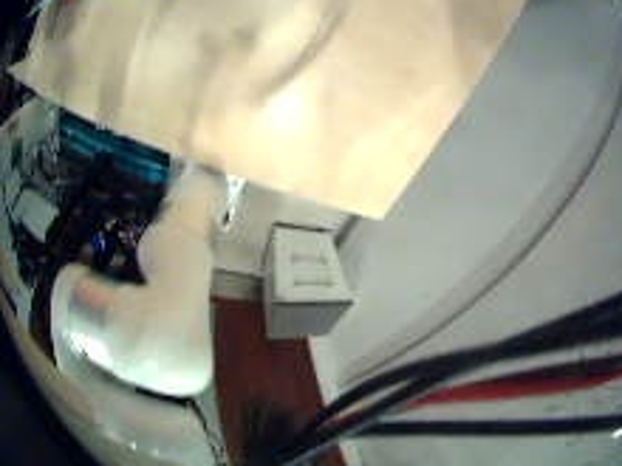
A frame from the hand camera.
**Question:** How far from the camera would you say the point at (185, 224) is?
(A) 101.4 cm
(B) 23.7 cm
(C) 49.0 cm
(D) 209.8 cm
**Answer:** B

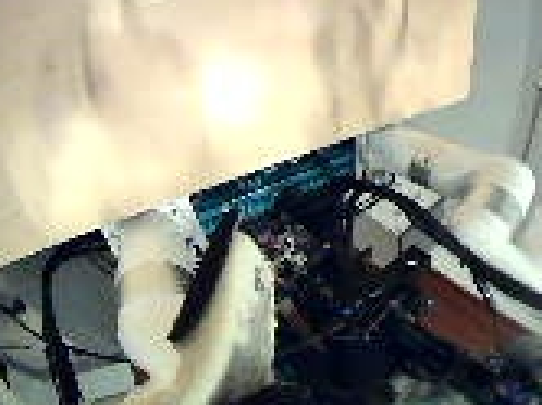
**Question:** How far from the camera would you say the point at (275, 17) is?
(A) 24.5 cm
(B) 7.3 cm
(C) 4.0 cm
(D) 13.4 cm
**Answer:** A

